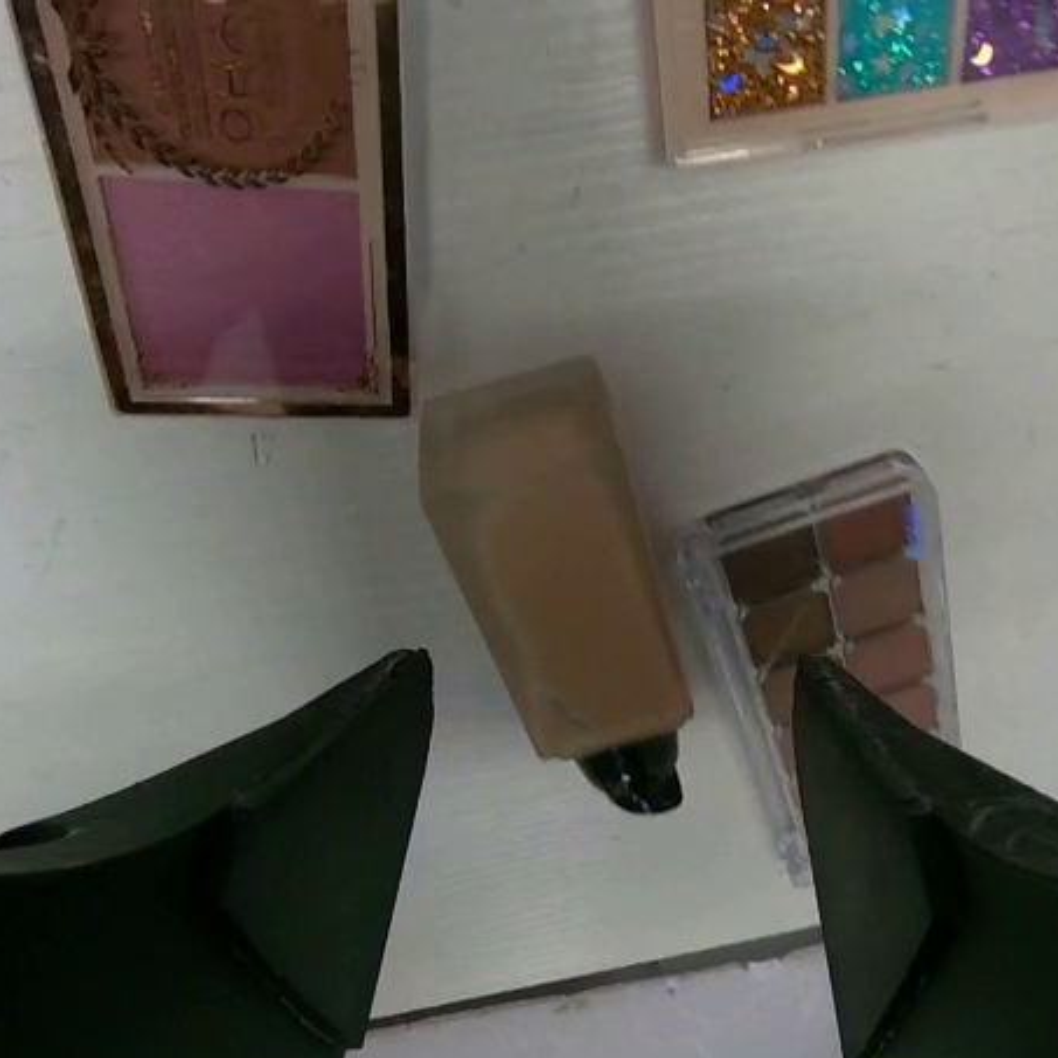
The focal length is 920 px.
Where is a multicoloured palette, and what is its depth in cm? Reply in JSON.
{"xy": [760, 75], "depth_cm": 13.2}
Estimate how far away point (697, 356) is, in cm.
16.2
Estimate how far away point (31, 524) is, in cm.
15.8
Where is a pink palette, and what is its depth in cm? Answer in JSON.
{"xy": [220, 134], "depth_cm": 12.2}
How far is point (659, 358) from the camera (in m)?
0.16
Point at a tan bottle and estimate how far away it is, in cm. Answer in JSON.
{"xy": [526, 484], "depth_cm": 14.2}
